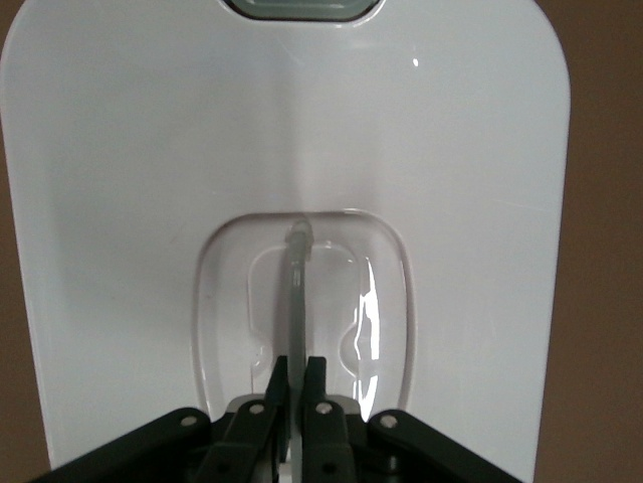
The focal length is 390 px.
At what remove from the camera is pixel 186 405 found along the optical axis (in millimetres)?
192

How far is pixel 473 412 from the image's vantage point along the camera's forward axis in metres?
0.20

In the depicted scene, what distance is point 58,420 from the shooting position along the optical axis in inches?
7.31

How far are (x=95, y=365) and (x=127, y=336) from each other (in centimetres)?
2.1

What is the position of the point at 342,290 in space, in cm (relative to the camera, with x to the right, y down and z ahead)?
(0.8, 2.1, 18.7)

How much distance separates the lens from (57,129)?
15.9 centimetres

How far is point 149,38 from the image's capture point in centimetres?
15.4

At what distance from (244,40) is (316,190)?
0.222 feet

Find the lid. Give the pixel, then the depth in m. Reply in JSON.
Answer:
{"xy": [150, 180], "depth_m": 0.170}

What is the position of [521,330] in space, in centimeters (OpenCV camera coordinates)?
(10.0, 4.3, 19.5)

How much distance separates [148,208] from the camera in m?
0.17

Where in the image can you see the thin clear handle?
(297, 287)

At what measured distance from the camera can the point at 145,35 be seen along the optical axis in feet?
0.51

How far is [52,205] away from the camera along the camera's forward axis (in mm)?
166

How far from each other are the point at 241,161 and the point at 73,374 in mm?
128

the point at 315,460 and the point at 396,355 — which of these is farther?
the point at 396,355

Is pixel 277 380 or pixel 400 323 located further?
pixel 400 323

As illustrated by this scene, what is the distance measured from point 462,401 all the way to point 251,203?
147 mm

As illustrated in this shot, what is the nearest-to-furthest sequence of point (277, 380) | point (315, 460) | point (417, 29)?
point (315, 460) < point (277, 380) < point (417, 29)
